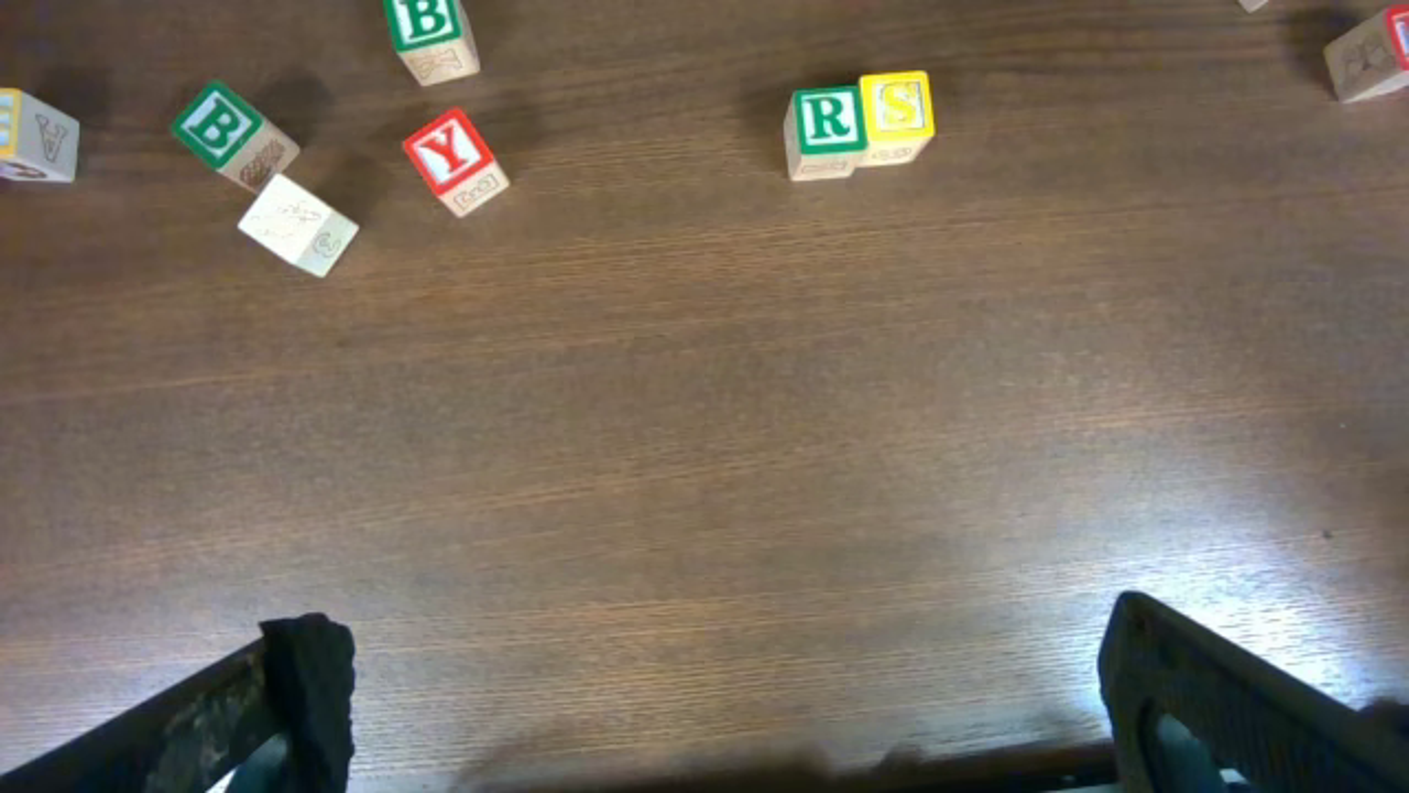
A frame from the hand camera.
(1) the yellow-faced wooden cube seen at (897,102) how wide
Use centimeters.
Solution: ~3.0 cm
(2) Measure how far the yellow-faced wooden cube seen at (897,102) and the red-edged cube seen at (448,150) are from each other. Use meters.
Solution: ~0.197 m
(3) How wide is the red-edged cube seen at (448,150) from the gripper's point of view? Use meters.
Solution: ~0.029 m
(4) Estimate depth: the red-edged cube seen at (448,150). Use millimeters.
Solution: ~307 mm
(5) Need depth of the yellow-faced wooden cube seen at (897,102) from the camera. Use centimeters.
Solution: ~31.3 cm
